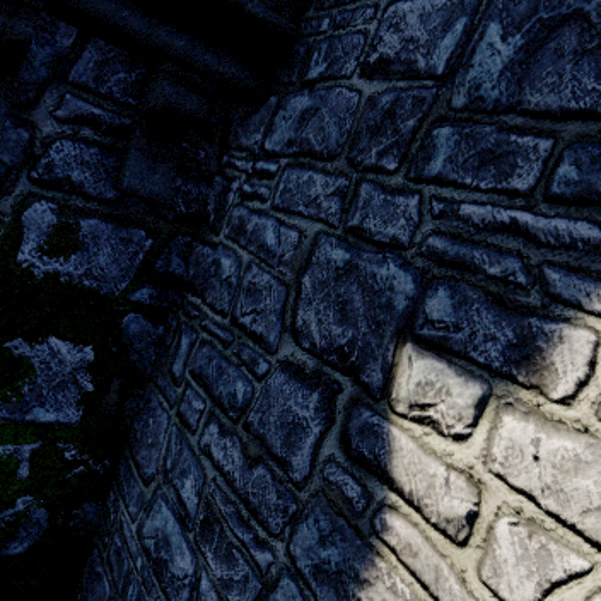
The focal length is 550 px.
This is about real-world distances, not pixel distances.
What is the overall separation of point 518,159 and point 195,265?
2547 mm

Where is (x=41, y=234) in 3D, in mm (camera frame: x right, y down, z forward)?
(-1635, -421, 3530)

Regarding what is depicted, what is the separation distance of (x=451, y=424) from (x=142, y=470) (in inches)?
107

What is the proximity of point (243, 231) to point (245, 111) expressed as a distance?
3.08 feet

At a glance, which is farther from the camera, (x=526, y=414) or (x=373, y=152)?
(x=373, y=152)

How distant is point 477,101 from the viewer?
214cm

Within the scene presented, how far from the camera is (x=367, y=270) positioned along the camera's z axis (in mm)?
2465

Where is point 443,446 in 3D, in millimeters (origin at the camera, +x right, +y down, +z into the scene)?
(517, 524, 1955)

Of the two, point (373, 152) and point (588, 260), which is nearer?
point (588, 260)

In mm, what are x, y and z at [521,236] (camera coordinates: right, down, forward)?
(770, -224, 1863)

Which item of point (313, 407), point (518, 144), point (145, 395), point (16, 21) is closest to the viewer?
point (518, 144)

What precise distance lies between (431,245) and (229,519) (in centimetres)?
183

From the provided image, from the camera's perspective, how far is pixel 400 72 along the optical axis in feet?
8.39

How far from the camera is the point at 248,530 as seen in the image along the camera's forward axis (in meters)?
2.80

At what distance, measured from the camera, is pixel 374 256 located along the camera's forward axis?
8.02ft

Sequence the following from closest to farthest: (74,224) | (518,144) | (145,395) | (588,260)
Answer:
1. (588,260)
2. (518,144)
3. (74,224)
4. (145,395)

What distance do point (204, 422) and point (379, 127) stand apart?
2.02m

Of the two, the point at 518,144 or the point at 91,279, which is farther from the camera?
the point at 91,279

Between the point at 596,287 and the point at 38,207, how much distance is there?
10.4ft

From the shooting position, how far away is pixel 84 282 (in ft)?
12.3

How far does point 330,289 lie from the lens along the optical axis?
266 cm

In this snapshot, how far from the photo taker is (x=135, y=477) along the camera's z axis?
13.2ft

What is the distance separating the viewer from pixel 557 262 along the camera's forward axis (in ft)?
5.70
